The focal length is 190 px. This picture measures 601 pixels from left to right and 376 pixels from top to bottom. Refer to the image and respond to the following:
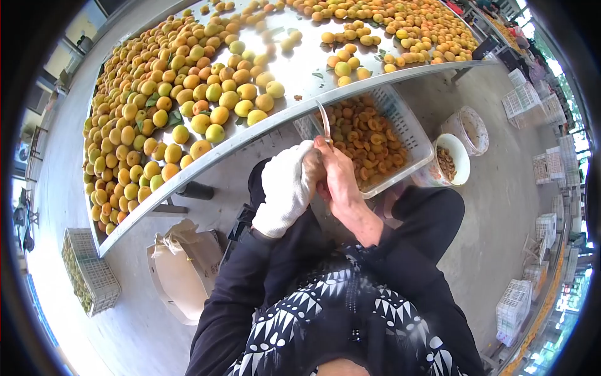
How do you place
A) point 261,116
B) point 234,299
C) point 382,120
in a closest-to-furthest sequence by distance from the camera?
point 234,299 → point 261,116 → point 382,120

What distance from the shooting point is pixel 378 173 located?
0.680m

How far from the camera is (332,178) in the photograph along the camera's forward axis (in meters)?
0.265

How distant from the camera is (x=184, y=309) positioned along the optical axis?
47.6cm

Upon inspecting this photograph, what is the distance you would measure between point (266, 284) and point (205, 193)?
50.4 centimetres

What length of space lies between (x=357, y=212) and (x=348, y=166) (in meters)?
0.069

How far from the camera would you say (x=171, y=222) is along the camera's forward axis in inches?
32.52

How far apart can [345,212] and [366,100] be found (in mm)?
653

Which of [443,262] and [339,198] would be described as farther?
[443,262]

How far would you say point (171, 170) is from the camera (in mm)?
349

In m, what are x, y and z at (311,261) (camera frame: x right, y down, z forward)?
(0.008, 0.132, 0.404)

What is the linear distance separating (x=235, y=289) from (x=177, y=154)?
326 mm

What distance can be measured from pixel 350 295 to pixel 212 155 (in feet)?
1.164

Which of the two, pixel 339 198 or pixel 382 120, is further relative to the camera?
pixel 382 120

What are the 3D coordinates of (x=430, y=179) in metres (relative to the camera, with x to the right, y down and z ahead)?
(0.518, -0.087, 0.692)

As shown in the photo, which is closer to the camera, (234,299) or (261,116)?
(234,299)

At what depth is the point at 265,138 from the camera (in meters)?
0.805

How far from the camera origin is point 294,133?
81.2 cm

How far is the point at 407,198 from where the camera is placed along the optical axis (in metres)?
0.567

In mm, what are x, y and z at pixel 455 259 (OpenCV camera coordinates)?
(827, 333, 813)

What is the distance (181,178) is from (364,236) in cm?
36.1

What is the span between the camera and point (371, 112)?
2.233 ft

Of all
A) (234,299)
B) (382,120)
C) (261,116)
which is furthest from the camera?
(382,120)
